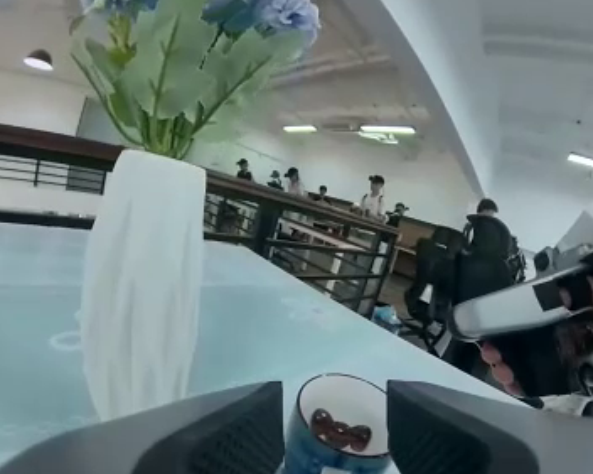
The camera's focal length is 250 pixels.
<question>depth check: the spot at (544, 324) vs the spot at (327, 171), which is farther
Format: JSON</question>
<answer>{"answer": "spot at (327, 171)"}</answer>
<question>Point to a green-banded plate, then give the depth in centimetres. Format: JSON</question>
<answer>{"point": null, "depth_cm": null}</answer>
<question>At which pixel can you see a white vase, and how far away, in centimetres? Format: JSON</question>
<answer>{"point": [144, 285], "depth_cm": 12.3}</answer>
